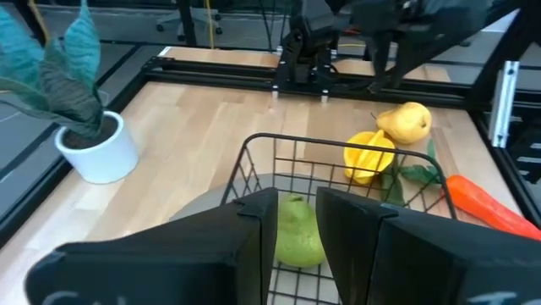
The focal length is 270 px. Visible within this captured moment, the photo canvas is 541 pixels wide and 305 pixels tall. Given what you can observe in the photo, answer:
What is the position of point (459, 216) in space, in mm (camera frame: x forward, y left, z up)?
(392, -270, -88)

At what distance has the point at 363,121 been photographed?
1.788 feet

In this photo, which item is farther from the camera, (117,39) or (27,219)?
(117,39)

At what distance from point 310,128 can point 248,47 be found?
233.5 cm

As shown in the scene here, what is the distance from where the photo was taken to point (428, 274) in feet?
0.154

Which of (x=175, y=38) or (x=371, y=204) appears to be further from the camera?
(x=175, y=38)

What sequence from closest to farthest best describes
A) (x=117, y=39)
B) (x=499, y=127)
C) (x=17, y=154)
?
(x=499, y=127) < (x=17, y=154) < (x=117, y=39)

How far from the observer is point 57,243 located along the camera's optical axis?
0.366 meters

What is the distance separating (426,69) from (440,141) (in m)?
0.262

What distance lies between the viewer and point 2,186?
1450 millimetres

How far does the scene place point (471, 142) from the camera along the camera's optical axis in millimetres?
507

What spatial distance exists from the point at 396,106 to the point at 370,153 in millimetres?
233

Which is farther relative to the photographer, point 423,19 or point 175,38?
point 175,38

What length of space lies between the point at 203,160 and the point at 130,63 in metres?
2.445

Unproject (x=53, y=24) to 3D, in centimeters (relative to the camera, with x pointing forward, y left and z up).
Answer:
(307.0, 248.5, 148.5)

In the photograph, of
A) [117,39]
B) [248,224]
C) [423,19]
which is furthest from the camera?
[117,39]

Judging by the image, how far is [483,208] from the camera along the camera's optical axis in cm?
37.5

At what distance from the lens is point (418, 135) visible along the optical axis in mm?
476

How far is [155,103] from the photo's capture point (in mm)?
581

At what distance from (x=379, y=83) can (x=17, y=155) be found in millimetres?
2028

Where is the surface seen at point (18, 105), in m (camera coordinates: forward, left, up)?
(0.330, 0.310, 0.061)

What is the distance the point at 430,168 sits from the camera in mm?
440

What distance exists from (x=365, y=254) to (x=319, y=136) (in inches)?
17.85
